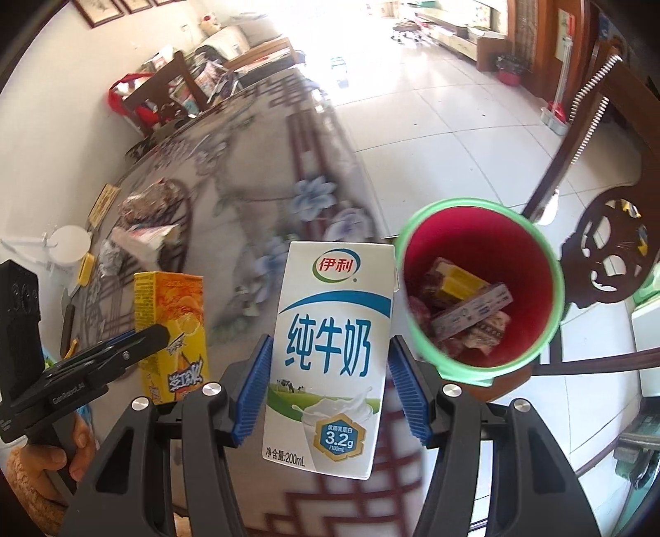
Q1. Find the white milk carton and give the pixel.
A1. (330,351)

